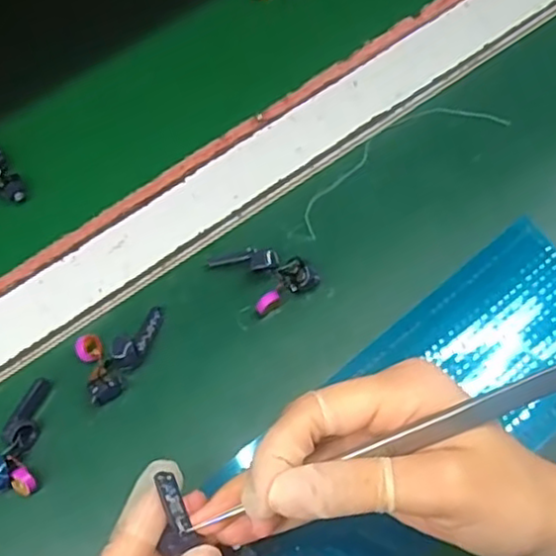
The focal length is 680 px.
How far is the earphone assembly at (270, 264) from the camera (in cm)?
33.3
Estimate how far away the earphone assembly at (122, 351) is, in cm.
32.0
